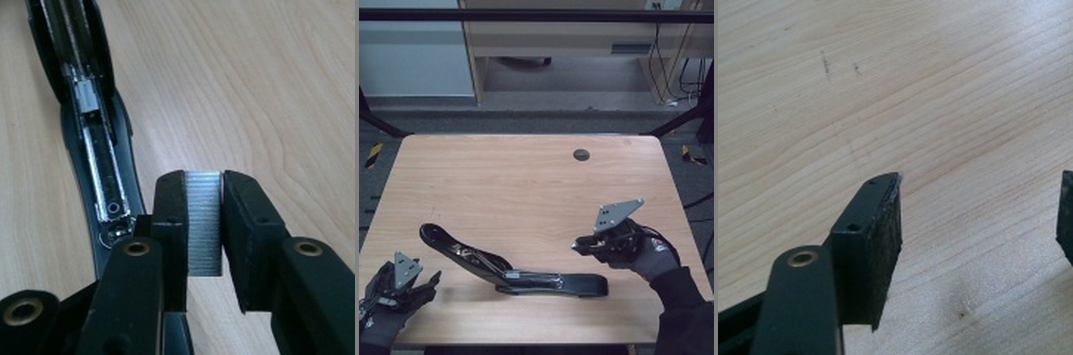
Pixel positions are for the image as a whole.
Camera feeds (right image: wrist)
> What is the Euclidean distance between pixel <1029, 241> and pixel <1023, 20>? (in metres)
roughly 0.160 m
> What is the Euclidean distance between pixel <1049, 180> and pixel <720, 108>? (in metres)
roughly 0.240 m
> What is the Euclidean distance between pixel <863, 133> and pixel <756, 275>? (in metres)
roughly 0.096 m
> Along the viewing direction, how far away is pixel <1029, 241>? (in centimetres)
Its depth is about 14.2 cm.
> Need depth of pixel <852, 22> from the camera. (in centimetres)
It's about 27.9 cm away.
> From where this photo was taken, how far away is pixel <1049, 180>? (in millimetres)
Roughly 153 mm from the viewpoint.
